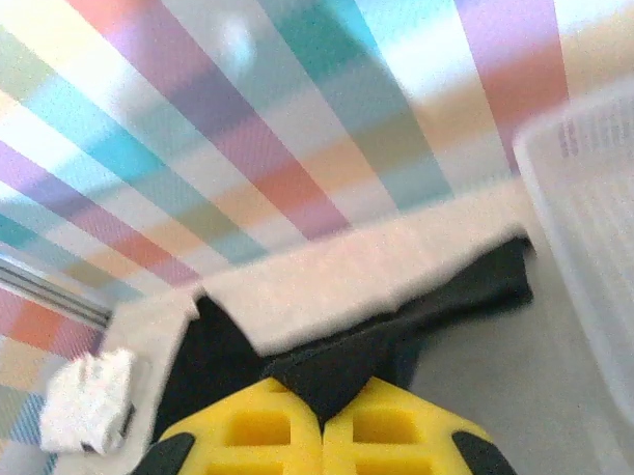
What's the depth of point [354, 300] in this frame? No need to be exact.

around 608 millimeters

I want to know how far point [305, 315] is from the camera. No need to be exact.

around 641 millimeters

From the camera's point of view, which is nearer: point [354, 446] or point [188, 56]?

point [354, 446]

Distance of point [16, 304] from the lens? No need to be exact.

around 854 millimeters

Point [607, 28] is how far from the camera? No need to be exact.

around 434 millimeters

